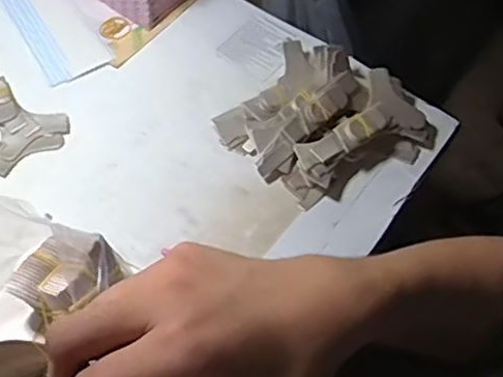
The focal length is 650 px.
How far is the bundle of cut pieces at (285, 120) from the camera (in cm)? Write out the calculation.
Opposite edges: (340, 48), (242, 153)
Real span ≈ 18.0 cm
Apparent span = √((340 - 242)² + (153 - 48)²) = 144 px
Depth = focal length · real span / apparent span = 650 · 18.0 / 144 = 81.2 cm
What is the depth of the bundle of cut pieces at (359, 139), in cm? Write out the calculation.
Opposite edges: (294, 196), (414, 100)
Real span ≈ 18.6 cm
Apparent span = √((414 - 294)² + (196 - 100)²) = 154 px
Depth = focal length · real span / apparent span = 650 · 18.6 / 154 = 78.5 cm
